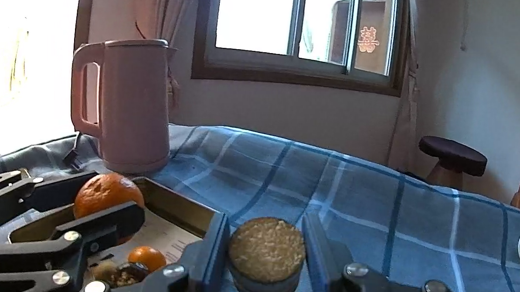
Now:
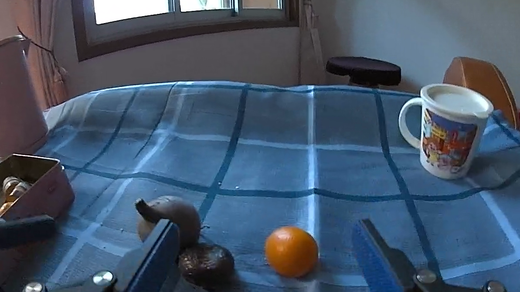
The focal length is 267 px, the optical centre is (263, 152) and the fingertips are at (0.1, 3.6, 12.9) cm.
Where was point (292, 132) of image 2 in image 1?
[437, 234]
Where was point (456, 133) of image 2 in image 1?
out of view
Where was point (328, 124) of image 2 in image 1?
[466, 231]
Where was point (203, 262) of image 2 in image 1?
out of view
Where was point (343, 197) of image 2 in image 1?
out of view
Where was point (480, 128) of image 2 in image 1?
out of view
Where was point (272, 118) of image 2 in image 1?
[422, 216]
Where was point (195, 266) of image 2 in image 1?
out of view
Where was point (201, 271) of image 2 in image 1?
out of view
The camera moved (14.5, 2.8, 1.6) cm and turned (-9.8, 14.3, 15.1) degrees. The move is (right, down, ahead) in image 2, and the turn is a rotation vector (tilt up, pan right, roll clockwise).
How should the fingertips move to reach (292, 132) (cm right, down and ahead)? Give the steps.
Same point in image 1: (437, 234)
Lens distortion: too large to triangulate
Depth: about 37.0 cm
Right of the camera = (x - centre x) * depth / focal length = (292 - 263) * 37.0 / 267 = 4.0 cm
Down from the camera = (y - centre y) * depth / focal length = (132 - 152) * 37.0 / 267 = -2.8 cm
From the fingertips = (right, down, depth) - fingertips = (4.0, -2.8, 37.0) - (0.1, 3.6, 12.9) = (3.9, -6.4, 24.1) cm
Between the fingers? no
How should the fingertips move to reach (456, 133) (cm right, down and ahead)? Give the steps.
Same point in image 1: out of view, so can't triangulate
Depth: about 23.9 cm
Right of the camera: about 21.4 cm
Down from the camera: about -2.0 cm
From the fingertips = (right, down, depth) - fingertips = (21.4, -2.0, 23.9) - (0.1, 3.6, 12.9) = (21.3, -5.6, 11.0) cm
Between the fingers? no
